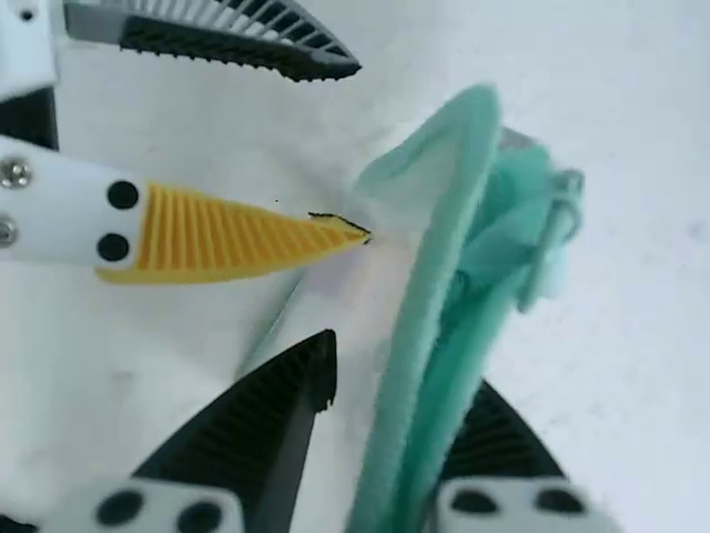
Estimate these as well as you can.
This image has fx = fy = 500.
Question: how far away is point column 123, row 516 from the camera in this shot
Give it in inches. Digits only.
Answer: 2.7

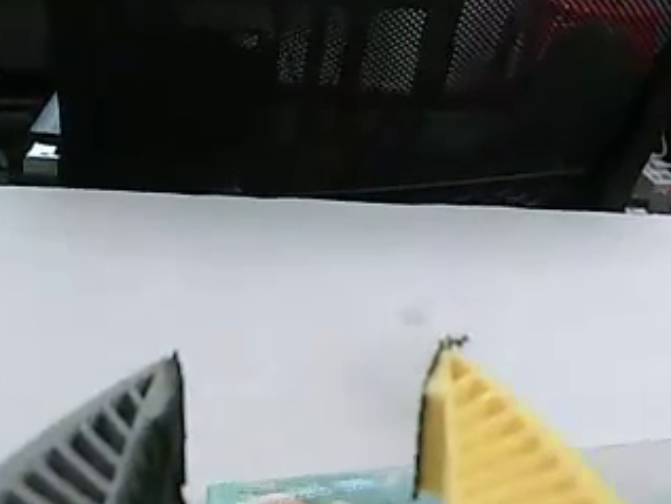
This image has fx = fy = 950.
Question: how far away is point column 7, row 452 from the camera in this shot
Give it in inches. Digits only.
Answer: 13.4

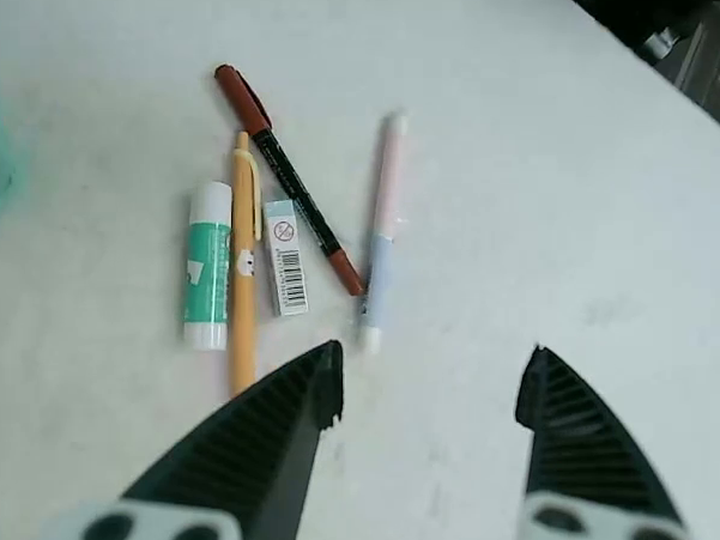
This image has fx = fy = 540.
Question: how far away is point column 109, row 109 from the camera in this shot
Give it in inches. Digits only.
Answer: 10.7

